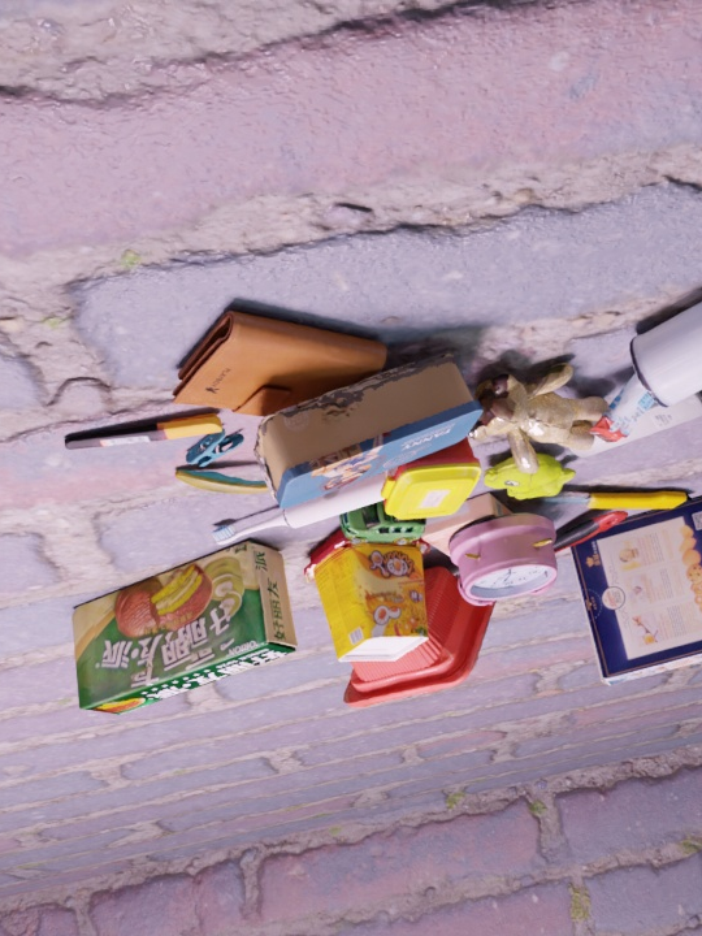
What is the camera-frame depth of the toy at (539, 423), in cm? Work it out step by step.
Opposite edges: (481, 403), (608, 403)
Physical size across the line of sight ≈ 11.1 cm
Apparent size = 608 - 481 = 127 px
Focal length ≈ 1190 px
Distance = focal length * physical size / apparent size = 1190 * 11.1 / 127 = 104.0 cm
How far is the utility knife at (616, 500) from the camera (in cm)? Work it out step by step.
Opposite edges: (544, 499), (688, 497)
Physical size across the line of sight ≈ 16.0 cm
Apparent size = sqrt((688 - 544)^2 + (499 - 497)^2) = 144 px
Distance = focal length * physical size / apparent size = 1190 * 16.0 / 144 = 132.2 cm
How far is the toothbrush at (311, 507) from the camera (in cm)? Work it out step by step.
Opposite edges: (213, 538), (383, 488)
Physical size across the line of sight ≈ 17.1 cm
Apparent size = sqrt((383 - 213)^2 + (538 - 488)^2) = 177 px
Distance = focal length * physical size / apparent size = 1190 * 17.1 / 177 = 115.0 cm
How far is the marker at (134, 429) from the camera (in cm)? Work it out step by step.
Opposite edges: (64, 440), (221, 421)
Physical size across the line of sight ≈ 12.8 cm
Apparent size = sqrt((221 - 64)^2 + (440 - 421)^2) = 158 px
Distance = focal length * physical size / apparent size = 1190 * 12.8 / 158 = 96.4 cm
